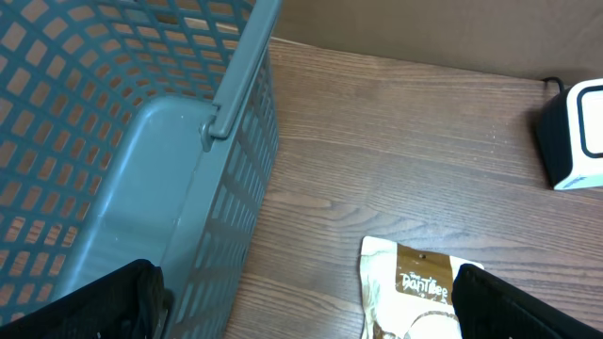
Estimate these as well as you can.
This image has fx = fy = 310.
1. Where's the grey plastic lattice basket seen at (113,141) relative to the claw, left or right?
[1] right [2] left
2
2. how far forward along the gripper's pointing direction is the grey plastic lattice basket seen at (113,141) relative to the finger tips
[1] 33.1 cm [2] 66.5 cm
1
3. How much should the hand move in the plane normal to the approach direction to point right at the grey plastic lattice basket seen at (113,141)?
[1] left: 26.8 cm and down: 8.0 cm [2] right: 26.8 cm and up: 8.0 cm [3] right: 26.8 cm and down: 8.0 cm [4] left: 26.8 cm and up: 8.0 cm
1
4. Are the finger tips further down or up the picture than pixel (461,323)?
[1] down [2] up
2
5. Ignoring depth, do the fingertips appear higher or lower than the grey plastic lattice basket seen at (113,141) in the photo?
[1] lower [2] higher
1
